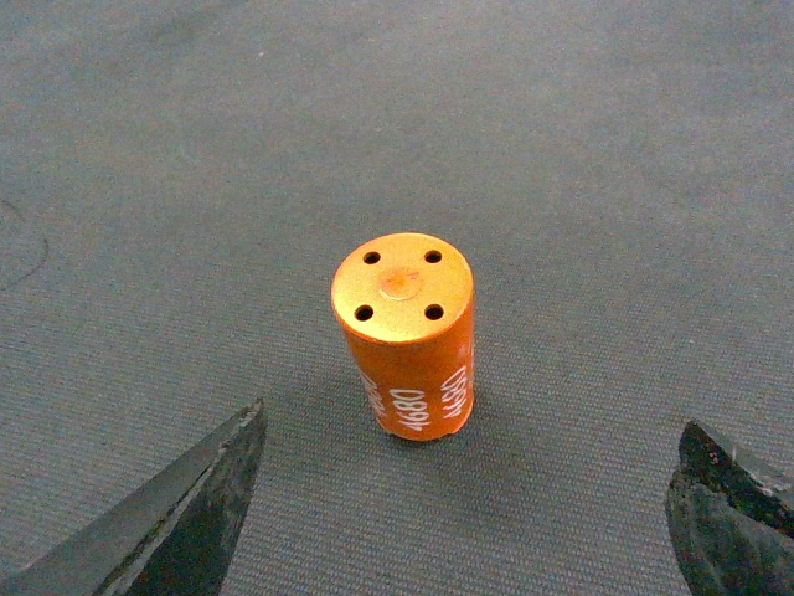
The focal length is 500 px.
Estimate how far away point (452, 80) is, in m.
0.411
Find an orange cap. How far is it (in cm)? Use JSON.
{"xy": [406, 333], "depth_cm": 15.1}
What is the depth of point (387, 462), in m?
0.208
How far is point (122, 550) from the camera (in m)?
0.063
